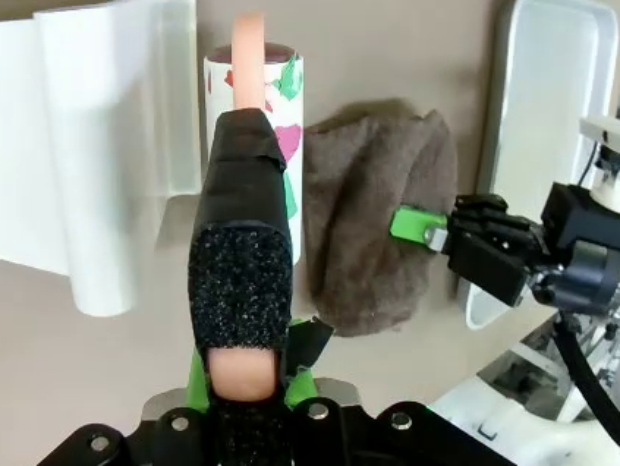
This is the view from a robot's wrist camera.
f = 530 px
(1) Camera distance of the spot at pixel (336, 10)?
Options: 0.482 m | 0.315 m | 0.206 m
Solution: 0.315 m
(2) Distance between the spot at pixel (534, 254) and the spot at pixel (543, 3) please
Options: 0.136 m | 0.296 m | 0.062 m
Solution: 0.296 m
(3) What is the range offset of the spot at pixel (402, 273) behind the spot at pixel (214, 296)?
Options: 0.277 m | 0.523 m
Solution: 0.277 m
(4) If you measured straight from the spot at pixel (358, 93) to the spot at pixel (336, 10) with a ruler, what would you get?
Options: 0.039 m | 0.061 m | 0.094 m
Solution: 0.061 m
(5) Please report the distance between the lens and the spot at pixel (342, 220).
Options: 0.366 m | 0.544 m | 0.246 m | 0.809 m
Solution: 0.366 m
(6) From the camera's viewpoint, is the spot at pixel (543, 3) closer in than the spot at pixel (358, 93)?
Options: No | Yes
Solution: No
